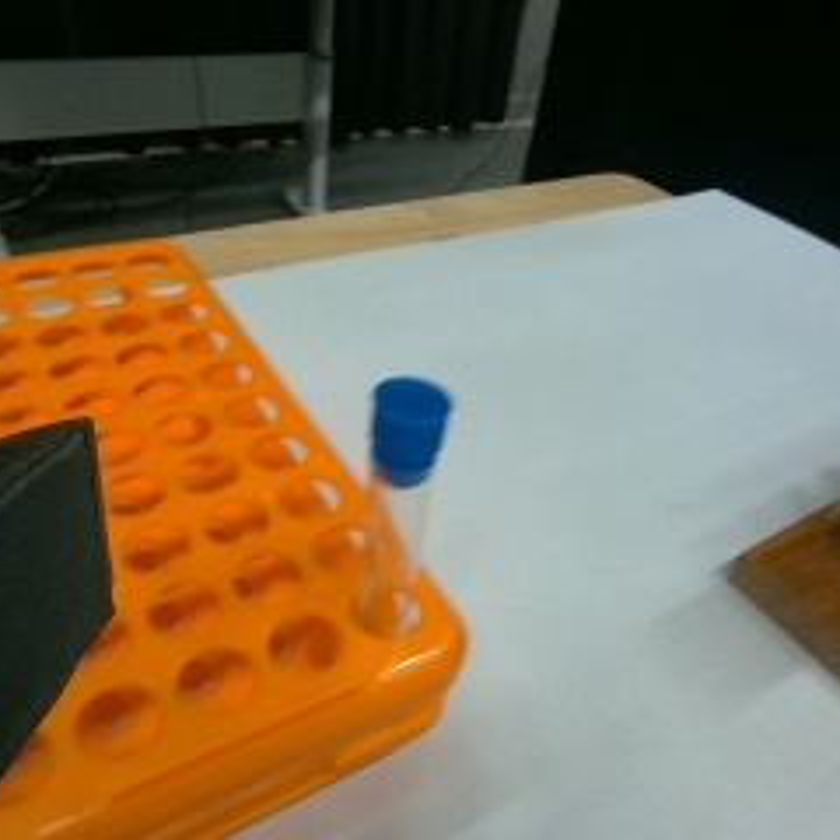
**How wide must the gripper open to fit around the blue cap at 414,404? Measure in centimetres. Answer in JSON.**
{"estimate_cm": 1.4}

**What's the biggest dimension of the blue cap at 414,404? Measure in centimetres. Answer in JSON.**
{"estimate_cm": 2.3}

